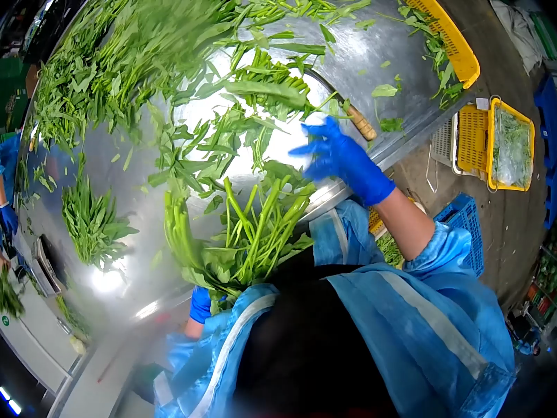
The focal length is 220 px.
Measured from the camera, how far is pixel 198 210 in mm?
486

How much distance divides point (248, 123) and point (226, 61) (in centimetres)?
16.3

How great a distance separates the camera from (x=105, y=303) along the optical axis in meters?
0.64

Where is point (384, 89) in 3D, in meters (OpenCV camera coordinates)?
(0.238, -0.266, 0.383)

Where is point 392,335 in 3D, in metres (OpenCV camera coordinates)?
(0.100, 0.111, 0.144)

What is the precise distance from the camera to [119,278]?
58.2 cm

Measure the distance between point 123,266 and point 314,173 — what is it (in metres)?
0.68

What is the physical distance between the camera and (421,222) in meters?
0.27

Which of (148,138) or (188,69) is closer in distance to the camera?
(188,69)

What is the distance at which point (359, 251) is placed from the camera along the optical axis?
353mm

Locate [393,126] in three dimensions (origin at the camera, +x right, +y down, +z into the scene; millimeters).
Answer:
(257, -182, 405)

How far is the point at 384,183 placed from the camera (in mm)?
268

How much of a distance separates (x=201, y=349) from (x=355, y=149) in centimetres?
34.9

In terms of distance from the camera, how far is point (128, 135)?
425 mm

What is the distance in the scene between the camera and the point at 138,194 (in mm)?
482

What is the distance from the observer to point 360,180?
278 millimetres

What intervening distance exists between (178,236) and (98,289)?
84.0 centimetres

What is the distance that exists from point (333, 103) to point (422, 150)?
1.19 metres

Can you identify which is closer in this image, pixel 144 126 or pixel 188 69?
pixel 188 69

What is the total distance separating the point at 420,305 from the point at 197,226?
0.48m
